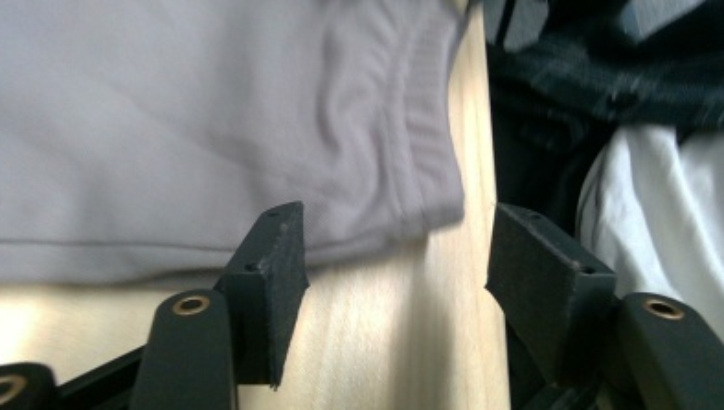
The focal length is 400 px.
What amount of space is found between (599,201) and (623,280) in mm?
47

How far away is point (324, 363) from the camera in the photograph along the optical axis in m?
0.12

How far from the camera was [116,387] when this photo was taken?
61 mm

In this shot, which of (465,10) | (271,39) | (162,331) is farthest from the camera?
(465,10)

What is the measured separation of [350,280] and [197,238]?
46 millimetres

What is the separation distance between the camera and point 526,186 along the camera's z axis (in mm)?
264

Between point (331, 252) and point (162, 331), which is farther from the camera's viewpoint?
point (331, 252)

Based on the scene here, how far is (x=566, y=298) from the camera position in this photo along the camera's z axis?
7.1 centimetres

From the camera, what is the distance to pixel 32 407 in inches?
1.97

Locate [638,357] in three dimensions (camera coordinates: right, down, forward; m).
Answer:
(0.042, 0.023, 0.060)

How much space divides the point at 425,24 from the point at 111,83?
11.6cm

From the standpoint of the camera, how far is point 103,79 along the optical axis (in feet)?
0.41

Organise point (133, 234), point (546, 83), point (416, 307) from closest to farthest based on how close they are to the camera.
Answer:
point (133, 234), point (416, 307), point (546, 83)

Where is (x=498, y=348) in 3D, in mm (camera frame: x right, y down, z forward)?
(44, 46, 126)

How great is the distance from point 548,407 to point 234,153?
0.18 meters

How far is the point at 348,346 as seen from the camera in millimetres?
119

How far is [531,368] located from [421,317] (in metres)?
0.12

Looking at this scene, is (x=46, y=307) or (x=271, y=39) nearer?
(x=46, y=307)

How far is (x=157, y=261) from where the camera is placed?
3.81 inches

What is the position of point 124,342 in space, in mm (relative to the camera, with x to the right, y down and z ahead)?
(-57, 33, 95)

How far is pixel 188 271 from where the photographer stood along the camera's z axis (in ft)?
0.32

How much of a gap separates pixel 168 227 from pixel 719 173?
9.78 inches
